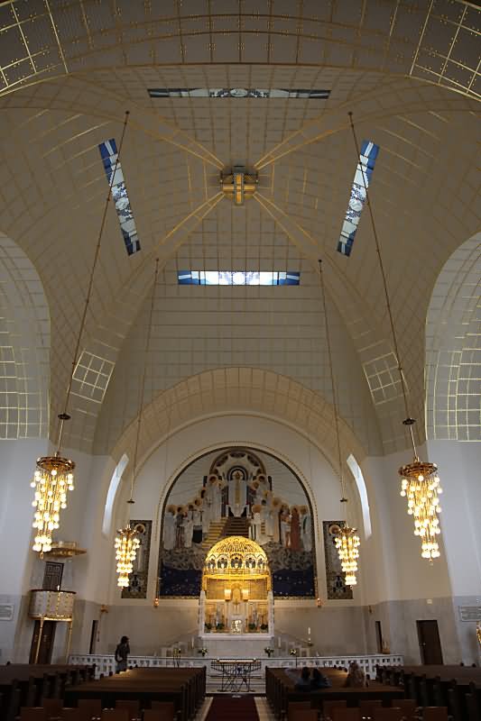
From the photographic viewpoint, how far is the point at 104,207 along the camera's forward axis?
13758 mm

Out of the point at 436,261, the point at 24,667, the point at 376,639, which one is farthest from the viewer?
the point at 376,639

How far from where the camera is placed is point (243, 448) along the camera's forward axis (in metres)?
21.9

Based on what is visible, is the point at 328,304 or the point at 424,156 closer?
the point at 424,156

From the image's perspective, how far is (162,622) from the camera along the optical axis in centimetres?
1909

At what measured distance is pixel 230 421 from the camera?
22359 millimetres

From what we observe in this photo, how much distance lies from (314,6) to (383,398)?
12.8 metres

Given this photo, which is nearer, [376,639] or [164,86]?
[164,86]

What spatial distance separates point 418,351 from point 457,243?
12.9 ft

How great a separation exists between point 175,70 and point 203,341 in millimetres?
9295

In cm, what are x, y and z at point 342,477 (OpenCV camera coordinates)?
(409, 468, 2066)

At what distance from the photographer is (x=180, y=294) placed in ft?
58.9

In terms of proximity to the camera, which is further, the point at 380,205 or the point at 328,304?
the point at 328,304

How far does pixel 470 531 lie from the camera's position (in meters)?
14.8

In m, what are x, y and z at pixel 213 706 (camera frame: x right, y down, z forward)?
(-0.59, 7.53, 11.22)

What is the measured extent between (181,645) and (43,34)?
18641mm

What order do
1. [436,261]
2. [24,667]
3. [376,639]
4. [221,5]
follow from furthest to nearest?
[376,639], [436,261], [24,667], [221,5]

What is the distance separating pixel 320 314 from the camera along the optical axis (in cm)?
1827

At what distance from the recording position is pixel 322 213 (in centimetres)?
1542

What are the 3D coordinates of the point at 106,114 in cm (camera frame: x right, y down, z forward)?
(-309, -568, 1191)

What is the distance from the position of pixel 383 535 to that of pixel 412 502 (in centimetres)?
735

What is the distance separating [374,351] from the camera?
56.6 ft

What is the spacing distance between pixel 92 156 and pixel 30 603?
11.9 metres
